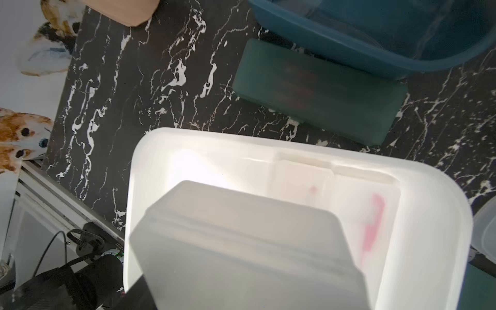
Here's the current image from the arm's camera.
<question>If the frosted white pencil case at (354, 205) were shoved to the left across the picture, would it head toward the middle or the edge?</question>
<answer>The middle.</answer>
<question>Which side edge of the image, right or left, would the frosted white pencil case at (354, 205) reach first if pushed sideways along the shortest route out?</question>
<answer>Right.</answer>
